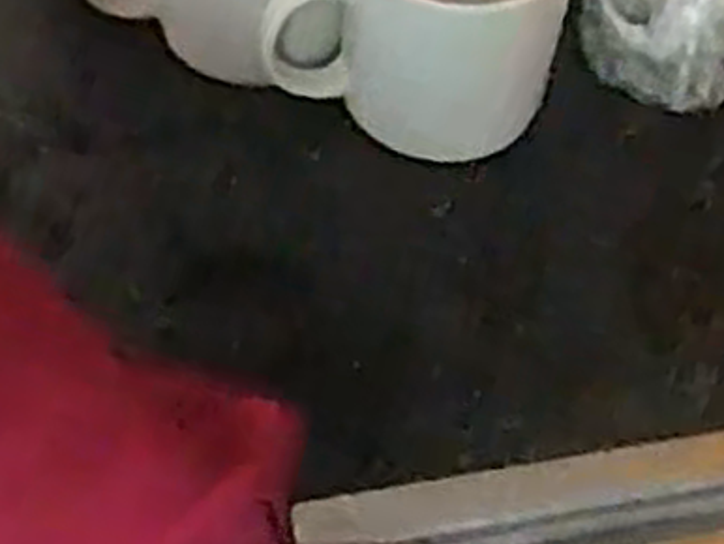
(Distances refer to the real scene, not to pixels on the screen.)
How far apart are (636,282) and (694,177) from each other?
0.046m

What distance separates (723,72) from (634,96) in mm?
32

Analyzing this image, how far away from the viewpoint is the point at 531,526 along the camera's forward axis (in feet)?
1.412

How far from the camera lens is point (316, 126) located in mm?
524

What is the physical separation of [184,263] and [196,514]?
197mm

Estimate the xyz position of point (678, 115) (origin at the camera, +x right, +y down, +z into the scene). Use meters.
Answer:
(0.115, -0.057, 0.523)

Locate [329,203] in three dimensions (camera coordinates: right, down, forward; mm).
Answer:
(-12, -25, 516)

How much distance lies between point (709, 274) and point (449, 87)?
112 millimetres

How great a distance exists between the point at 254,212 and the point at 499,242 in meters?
0.089

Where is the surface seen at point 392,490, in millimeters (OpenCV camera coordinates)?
(10, 68, 431)

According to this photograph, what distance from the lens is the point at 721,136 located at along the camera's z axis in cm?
51.8

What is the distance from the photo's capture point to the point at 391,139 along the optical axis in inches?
20.43

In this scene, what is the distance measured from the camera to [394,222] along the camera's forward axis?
1.678 ft

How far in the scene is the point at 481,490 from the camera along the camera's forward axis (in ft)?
1.419

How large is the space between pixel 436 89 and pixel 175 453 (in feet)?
0.765

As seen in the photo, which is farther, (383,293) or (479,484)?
(383,293)

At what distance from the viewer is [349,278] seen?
500mm

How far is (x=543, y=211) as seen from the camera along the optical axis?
51.2 centimetres

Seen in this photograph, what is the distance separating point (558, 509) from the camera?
43.2 centimetres
